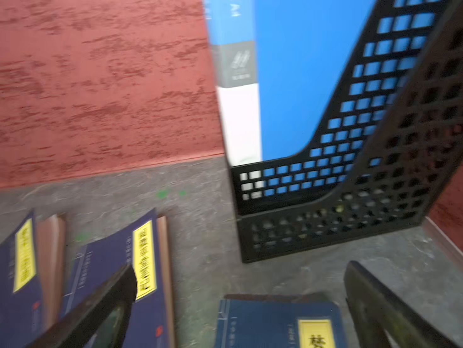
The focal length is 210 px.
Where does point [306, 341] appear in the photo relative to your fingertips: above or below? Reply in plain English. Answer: In the photo, point [306, 341] is below the fingertips.
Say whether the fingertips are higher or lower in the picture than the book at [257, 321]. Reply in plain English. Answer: The fingertips are higher in the picture.
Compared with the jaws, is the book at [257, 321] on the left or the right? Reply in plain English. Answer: Going by the photo, right.
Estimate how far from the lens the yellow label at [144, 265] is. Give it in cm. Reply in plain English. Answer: Estimated at 27.5 cm.
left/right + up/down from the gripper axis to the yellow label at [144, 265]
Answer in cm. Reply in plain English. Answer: Move 12.3 cm to the left and 15.3 cm down.
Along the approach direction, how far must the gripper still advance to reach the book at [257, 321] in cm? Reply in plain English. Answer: Roughly 6.9 cm.
